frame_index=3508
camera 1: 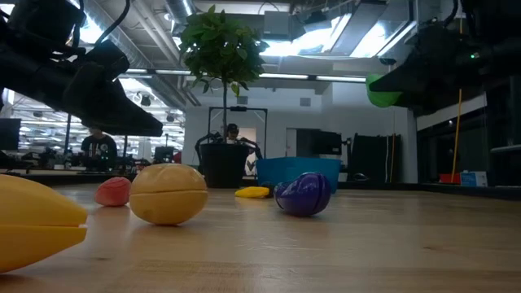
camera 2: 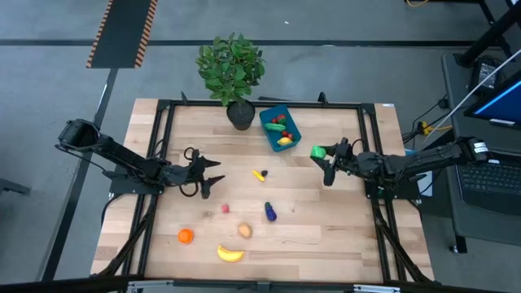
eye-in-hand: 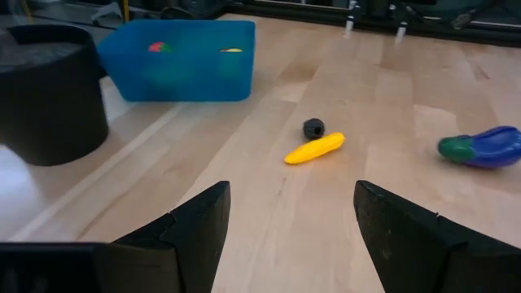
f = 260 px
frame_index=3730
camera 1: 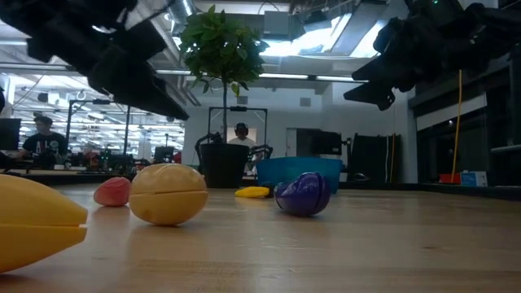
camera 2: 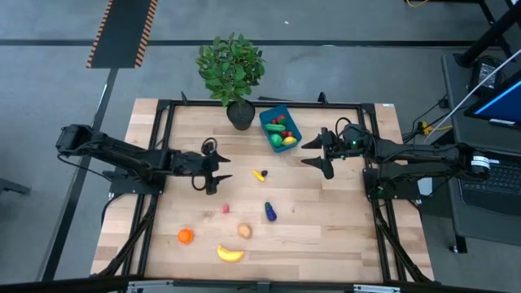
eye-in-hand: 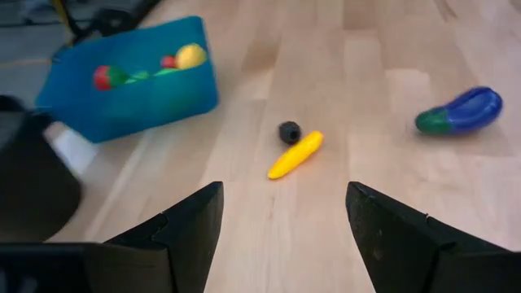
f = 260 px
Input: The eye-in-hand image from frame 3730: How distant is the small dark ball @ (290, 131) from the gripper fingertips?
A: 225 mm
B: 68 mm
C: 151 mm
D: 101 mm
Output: C
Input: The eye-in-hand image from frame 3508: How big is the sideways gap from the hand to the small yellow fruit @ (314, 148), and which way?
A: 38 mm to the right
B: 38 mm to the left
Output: A
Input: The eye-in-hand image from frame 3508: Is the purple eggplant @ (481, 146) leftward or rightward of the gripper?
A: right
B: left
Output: A
